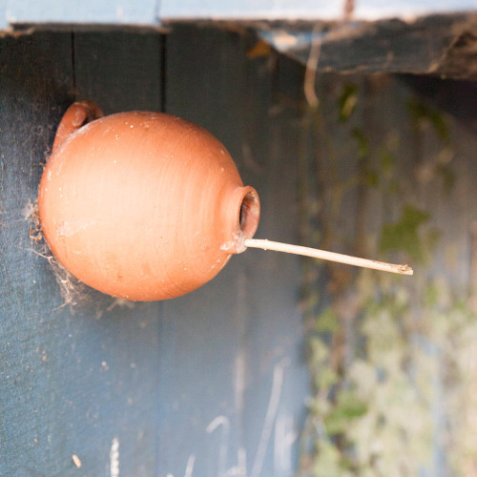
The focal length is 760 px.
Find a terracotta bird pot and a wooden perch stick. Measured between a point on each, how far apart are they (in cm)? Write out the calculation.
Terracotta bird pot: pixel (143, 202), depth ≈ 59.8 cm
Wooden perch stick: pixel (327, 256), depth ≈ 60.7 cm
Difference in the image plane ≈ 15.2 cm
Depth difference = 60.7 - 59.8 = 0.9 cm
Straight-line distance = √(difference in the image plane² + depth difference²) = √(15.2² + 0.9²) = 15.2 cm
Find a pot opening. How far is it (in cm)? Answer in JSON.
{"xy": [249, 214], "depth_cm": 67.0}
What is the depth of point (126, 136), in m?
0.61
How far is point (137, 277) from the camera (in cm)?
61.3
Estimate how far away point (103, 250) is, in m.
0.60
